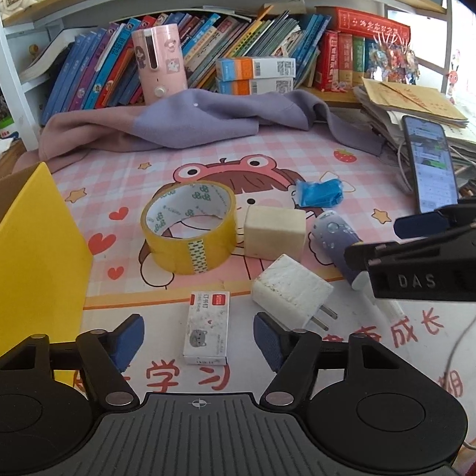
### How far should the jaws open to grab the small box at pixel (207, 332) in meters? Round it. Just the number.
0.03

